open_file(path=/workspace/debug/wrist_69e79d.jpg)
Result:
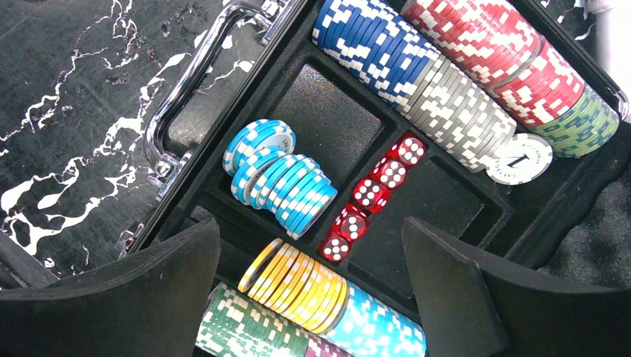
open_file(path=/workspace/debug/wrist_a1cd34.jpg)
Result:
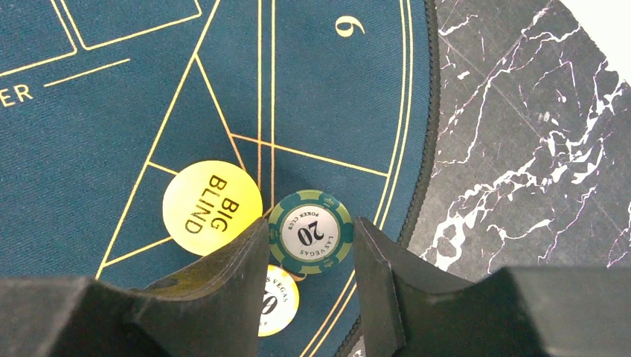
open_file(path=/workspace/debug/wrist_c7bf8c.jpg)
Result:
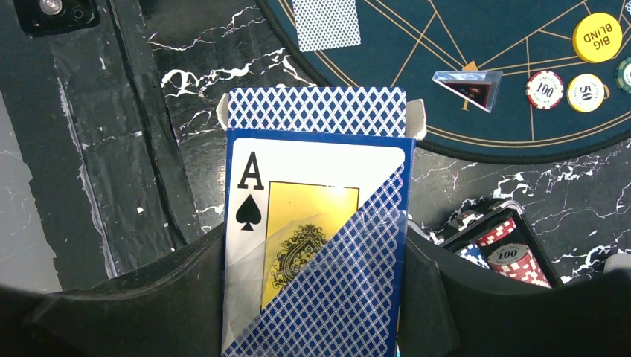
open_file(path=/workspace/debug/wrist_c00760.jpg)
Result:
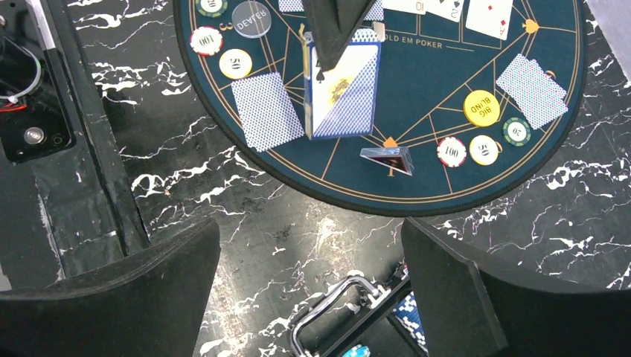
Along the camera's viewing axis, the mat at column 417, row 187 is 408 mm out.
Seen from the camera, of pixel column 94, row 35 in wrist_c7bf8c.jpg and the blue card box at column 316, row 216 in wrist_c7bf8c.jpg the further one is pixel column 94, row 35 in wrist_c7bf8c.jpg.
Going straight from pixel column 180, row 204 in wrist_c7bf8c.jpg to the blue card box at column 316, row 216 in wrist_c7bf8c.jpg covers 263 mm.
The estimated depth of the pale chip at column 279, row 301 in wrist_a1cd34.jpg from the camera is 181 mm.
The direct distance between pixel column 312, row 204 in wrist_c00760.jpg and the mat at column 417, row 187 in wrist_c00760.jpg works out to 135 mm.
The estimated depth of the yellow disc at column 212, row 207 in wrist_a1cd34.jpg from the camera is 166 mm.
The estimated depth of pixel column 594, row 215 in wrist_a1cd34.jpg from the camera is 231 mm.
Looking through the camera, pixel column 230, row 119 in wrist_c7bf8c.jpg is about 115 mm away.
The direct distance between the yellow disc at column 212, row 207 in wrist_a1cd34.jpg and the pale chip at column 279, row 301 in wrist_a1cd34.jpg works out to 65 mm.
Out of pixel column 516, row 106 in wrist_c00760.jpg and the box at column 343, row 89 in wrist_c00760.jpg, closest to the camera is the box at column 343, row 89 in wrist_c00760.jpg.
